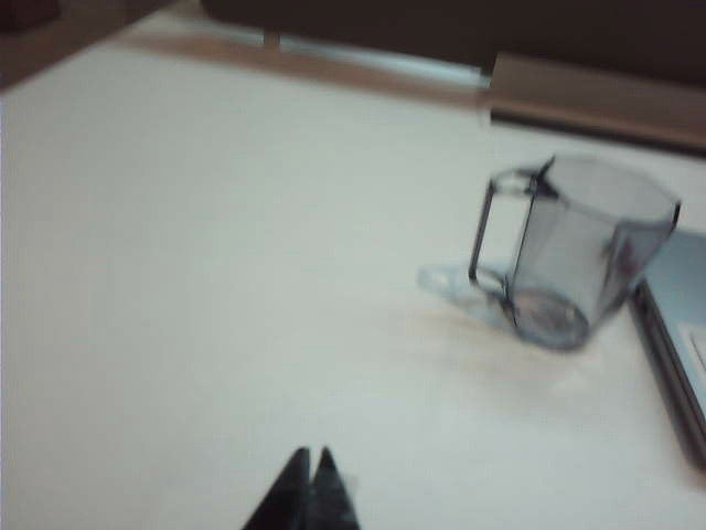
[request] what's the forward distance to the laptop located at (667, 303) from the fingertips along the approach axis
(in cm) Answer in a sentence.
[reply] The remaining forward travel before the fingers are even with the laptop located at (667, 303) is 23 cm.
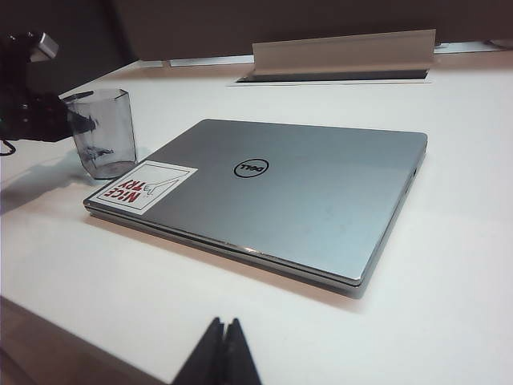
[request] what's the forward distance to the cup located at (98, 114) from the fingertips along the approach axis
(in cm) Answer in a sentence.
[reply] The remaining forward travel before the fingers are even with the cup located at (98, 114) is 37 cm.
